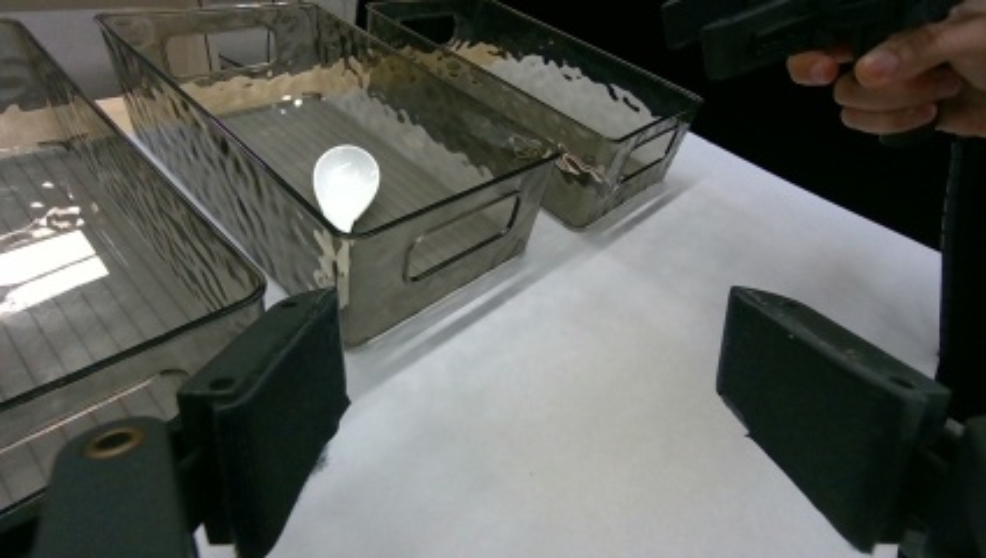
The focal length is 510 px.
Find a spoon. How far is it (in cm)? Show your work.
Pixel: (347, 170)
Opposite edges: (317, 165), (368, 202)
Apparent size = sqrt((368 - 317)**2 + (202 - 165)**2) = 63 px
Real size ~ 4.3 cm
Depth = focal length * real size / apparent size = 510 * 4.3 / 63 = 34.8 cm
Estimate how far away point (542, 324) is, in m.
0.300
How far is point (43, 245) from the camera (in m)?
0.262
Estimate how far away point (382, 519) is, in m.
0.202
